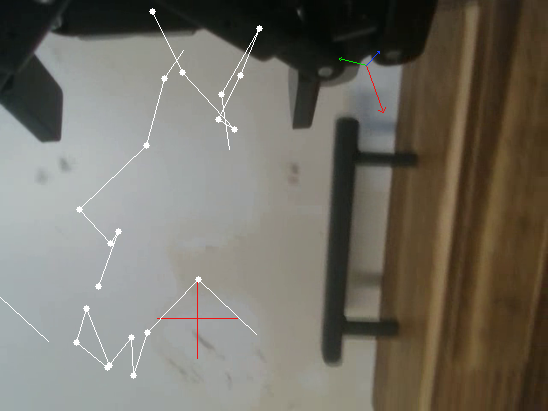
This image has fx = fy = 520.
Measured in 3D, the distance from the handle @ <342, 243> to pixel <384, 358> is 123 millimeters.
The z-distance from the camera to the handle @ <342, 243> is 352 millimeters.
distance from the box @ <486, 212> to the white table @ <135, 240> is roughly 264 millimeters
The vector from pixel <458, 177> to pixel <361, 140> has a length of 127 millimeters.
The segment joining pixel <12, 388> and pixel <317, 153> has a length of 328 millimeters.
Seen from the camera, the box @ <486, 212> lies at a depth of 284 millimeters.
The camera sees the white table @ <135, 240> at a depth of 417 millimeters.
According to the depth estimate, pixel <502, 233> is 287 millimeters from the camera.
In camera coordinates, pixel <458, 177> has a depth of 286 millimeters.
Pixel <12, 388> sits 448 millimeters from the camera.
